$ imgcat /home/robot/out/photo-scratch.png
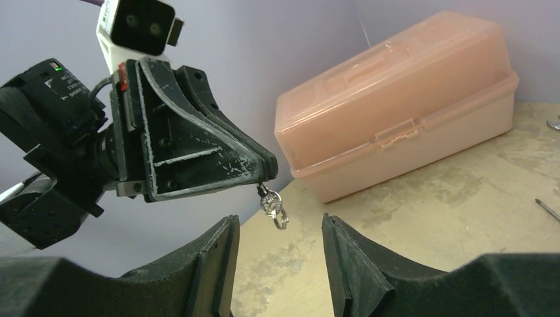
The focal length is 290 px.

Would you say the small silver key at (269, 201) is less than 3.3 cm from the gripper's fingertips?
Yes.

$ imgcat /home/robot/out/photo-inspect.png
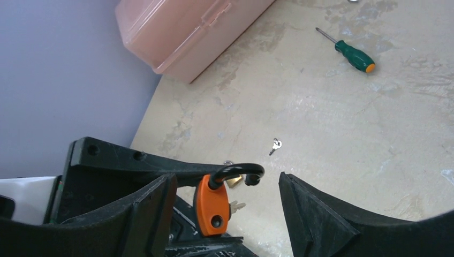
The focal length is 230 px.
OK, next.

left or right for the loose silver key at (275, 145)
right

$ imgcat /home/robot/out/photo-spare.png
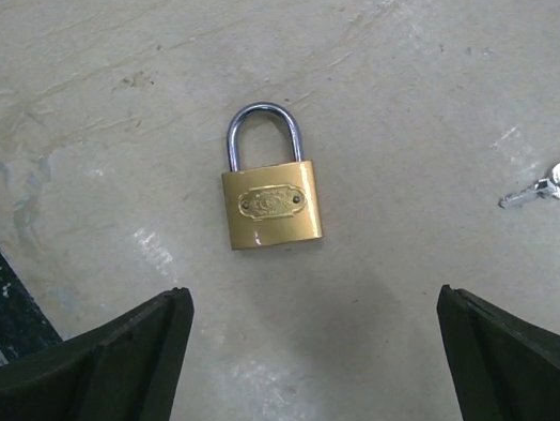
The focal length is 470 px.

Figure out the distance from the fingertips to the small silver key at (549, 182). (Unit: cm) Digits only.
10.7

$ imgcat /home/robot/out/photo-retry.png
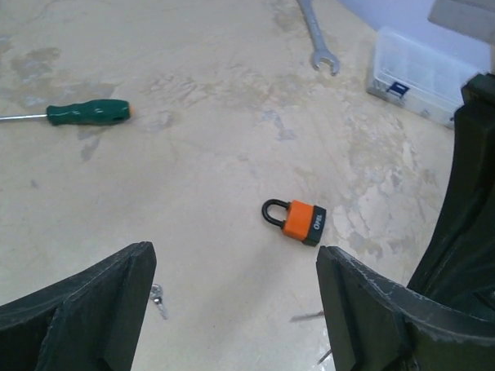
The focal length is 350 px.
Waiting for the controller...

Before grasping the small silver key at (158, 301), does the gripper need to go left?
Yes.

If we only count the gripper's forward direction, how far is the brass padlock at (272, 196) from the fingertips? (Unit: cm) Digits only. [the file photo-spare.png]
4.5

